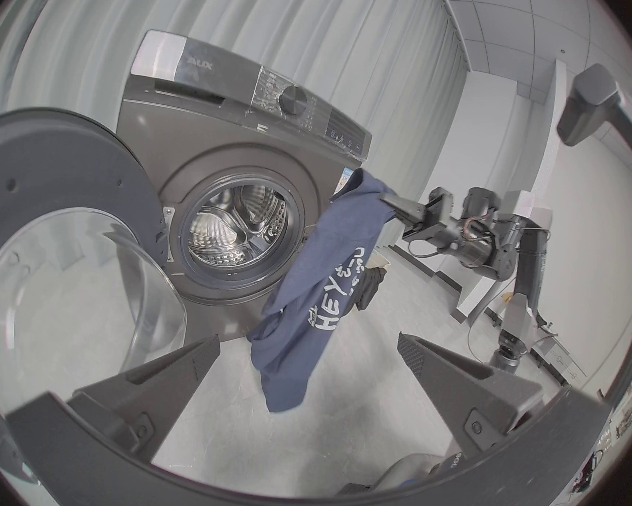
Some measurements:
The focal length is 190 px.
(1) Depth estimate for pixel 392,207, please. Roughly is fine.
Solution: In this image, the depth of pixel 392,207 is roughly 11 inches.
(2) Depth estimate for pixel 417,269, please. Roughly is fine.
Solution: In this image, the depth of pixel 417,269 is roughly 96 inches.
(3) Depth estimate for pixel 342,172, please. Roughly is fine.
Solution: In this image, the depth of pixel 342,172 is roughly 20 inches.
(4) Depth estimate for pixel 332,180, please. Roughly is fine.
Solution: In this image, the depth of pixel 332,180 is roughly 20 inches.
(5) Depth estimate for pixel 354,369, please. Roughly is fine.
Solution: In this image, the depth of pixel 354,369 is roughly 31 inches.
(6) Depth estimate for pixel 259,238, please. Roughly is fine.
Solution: In this image, the depth of pixel 259,238 is roughly 31 inches.
